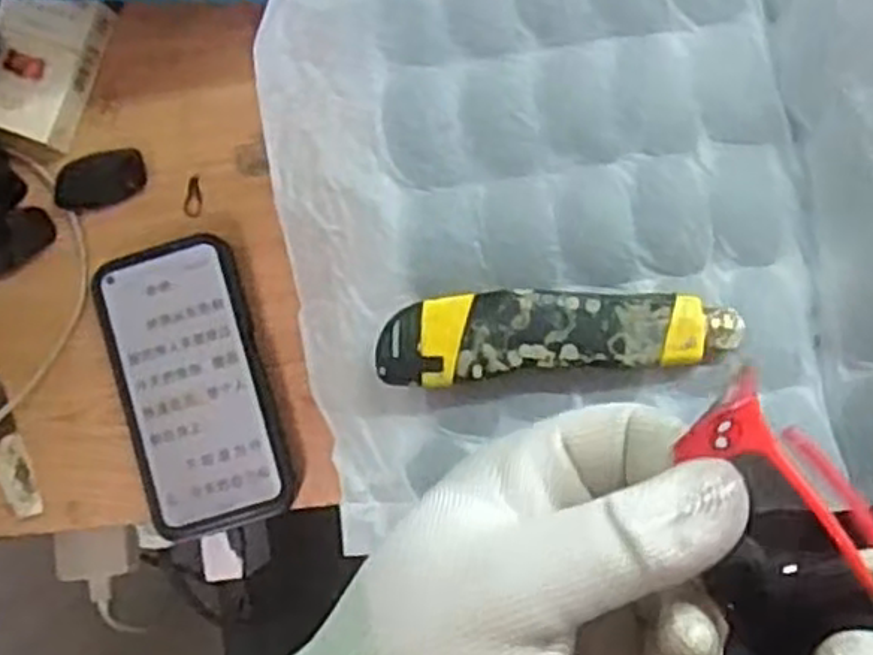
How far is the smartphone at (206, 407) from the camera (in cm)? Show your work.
Edge pixels: (158, 245), (233, 528)
True span parallel to the image plane ≈ 16.4 cm
Span in pixels = √((233 − 158)² + (528 − 245)²) = 293 px
Focal length ≈ 960 px
Depth = focal length × true span ÷ span in pixels = 960 × 16.4 ÷ 293 = 53.7 cm
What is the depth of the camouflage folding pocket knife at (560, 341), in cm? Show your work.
Edge pixels: (375, 349), (740, 315)
True span parallel to the image plane ≈ 16.0 cm
Span in pixels = √((740 − 375)² + (349 − 315)²) = 367 px
Depth = focal length × true span ÷ span in pixels = 960 × 16.0 ÷ 367 = 41.9 cm
